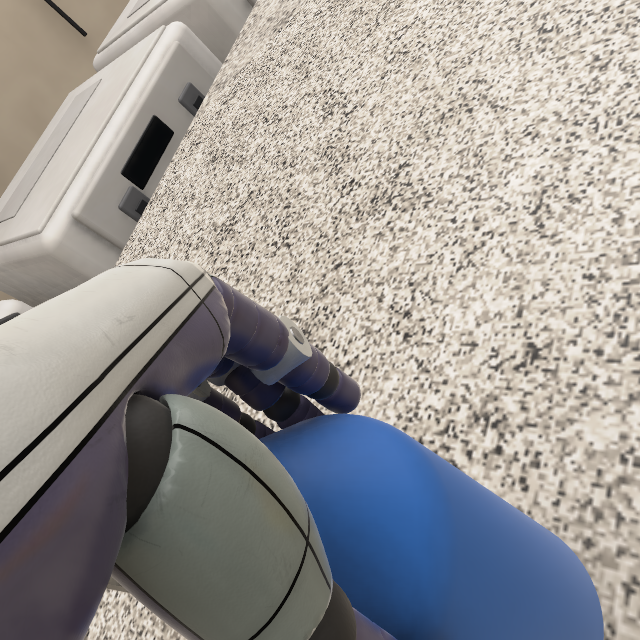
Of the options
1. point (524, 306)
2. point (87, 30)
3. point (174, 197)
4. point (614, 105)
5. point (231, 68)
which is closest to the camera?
point (524, 306)

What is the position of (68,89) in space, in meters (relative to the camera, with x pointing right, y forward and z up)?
(-1.286, 2.802, 1.178)

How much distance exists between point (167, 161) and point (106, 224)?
0.240 meters

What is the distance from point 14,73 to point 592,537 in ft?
10.169

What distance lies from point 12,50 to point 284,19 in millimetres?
2177

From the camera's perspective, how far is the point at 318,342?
0.558 m

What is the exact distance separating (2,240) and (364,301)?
1.221m

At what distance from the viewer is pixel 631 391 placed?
34.9cm

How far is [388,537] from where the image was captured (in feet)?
0.440

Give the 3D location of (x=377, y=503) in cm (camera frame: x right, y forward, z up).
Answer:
(1.4, 13.8, -4.6)

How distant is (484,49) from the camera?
624 millimetres

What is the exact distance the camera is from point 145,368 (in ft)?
0.288

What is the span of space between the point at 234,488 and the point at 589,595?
20.6 centimetres

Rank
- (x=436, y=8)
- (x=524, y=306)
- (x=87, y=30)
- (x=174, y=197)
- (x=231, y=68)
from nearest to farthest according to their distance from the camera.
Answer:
(x=524, y=306) < (x=436, y=8) < (x=174, y=197) < (x=231, y=68) < (x=87, y=30)

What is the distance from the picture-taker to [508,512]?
0.193 meters

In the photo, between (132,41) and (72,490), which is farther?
(132,41)

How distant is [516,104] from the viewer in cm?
54.6

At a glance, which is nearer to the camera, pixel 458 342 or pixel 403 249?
pixel 458 342

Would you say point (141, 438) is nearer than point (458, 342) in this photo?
Yes

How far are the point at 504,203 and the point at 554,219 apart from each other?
0.055 metres

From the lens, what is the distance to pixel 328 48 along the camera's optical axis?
2.928ft

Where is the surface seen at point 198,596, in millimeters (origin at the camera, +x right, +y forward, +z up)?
(-18, 80, -40)

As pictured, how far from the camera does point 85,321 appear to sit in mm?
86
